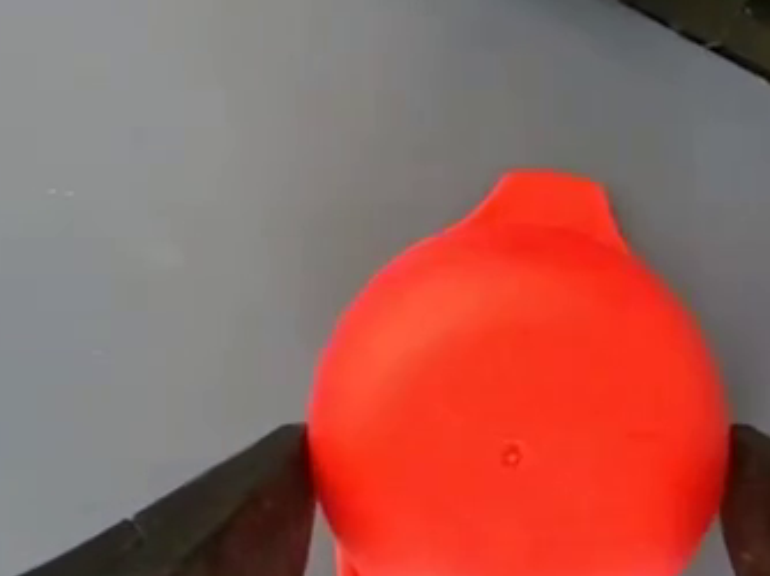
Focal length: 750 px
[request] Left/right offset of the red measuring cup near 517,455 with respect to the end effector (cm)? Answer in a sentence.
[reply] The off-center distance of the red measuring cup near 517,455 from the gripper centerline is 0.2 centimeters left.
